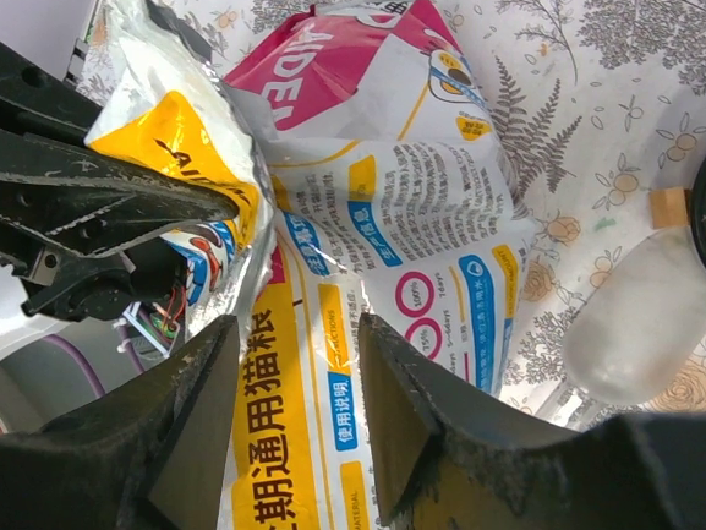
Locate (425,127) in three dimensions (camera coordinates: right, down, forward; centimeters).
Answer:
(3.0, -5.9, 23.1)

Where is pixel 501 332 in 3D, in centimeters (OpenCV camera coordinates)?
(6.7, 3.1, 25.1)

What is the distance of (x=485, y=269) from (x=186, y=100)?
152 mm

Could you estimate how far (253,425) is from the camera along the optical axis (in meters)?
0.210

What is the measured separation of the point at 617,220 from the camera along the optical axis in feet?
1.123

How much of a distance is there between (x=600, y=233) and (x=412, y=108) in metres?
0.178

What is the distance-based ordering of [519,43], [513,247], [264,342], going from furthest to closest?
[519,43]
[513,247]
[264,342]

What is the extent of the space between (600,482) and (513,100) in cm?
36.0

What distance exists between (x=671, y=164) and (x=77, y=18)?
63.9 cm

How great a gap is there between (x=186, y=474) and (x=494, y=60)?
0.353 m

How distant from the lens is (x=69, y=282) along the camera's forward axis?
37.4 centimetres

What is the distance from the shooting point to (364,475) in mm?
222

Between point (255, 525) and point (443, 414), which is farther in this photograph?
point (255, 525)

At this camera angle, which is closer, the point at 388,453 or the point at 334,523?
the point at 388,453

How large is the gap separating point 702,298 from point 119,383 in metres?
0.517

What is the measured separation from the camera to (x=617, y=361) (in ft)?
1.122

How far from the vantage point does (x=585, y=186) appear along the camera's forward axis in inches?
13.72

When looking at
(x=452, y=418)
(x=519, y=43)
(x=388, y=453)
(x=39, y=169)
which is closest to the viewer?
(x=452, y=418)

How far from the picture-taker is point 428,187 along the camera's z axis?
0.722 feet

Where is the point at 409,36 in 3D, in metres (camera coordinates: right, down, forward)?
(0.028, -0.115, 0.268)

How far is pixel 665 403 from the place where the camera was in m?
0.338

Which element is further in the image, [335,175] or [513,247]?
[513,247]

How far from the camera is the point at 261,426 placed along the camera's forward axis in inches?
8.33
